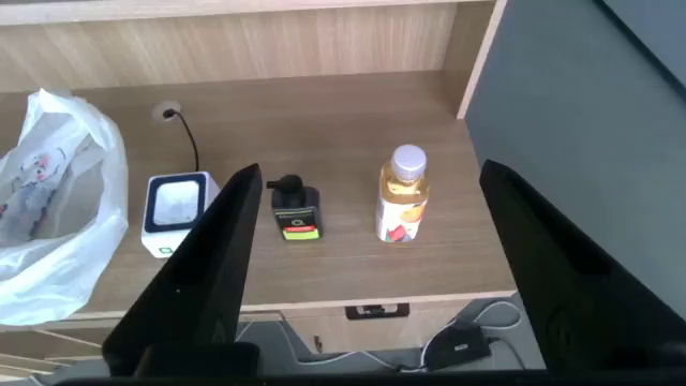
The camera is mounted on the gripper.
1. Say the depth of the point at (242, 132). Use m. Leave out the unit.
0.648
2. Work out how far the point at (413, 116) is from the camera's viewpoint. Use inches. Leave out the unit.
26.5
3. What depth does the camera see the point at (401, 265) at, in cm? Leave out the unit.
51.9
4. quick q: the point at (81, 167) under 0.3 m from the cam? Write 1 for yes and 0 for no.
0
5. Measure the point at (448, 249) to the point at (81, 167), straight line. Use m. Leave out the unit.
0.654
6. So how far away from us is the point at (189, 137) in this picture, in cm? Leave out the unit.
64.1
